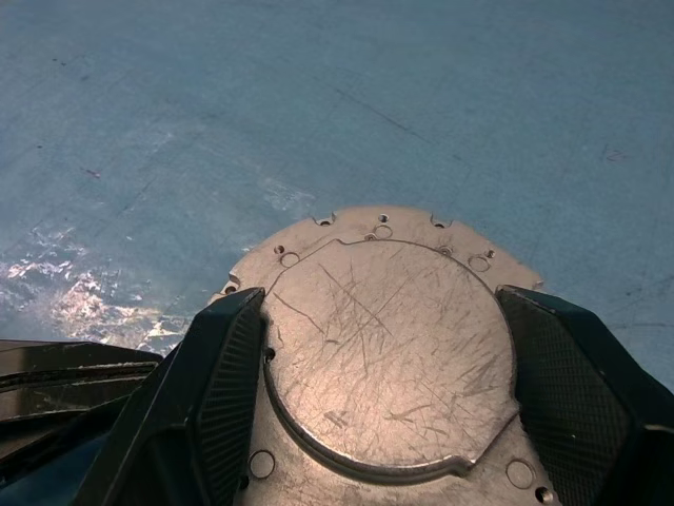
From where the camera sits, does point column 292, row 33 lie nearer than point column 264, row 449? (Y/N) Answer: N.
Point column 67, row 410 from point column 470, row 28, distance? Use meters. Number only. Answer: 0.253
Which would the camera see as farther away: point column 470, row 28 or point column 67, row 410? Answer: point column 470, row 28
Where along the depth axis is point column 269, row 353, counting from the camera? Use meters. Number only. Answer: 0.097
Which of point column 268, row 250 and point column 134, row 72 is at the front, depth-wise? Answer: point column 268, row 250
Tell me the distance between point column 269, row 353 and point column 134, row 72. Use meters. Number only. Answer: 0.188
How much distance lies between point column 292, row 33 and point column 268, row 250, point to point? Use meters. Number only. Answer: 0.166
